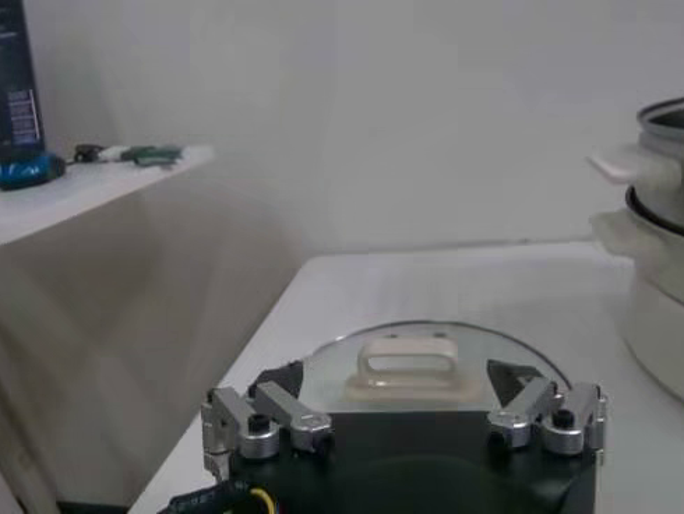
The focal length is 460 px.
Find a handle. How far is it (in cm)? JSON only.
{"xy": [627, 165], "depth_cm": 34.0}
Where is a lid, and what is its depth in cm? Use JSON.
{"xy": [401, 366], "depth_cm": 41.1}
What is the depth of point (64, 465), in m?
1.182
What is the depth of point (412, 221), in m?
0.747
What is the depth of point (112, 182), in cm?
46.1
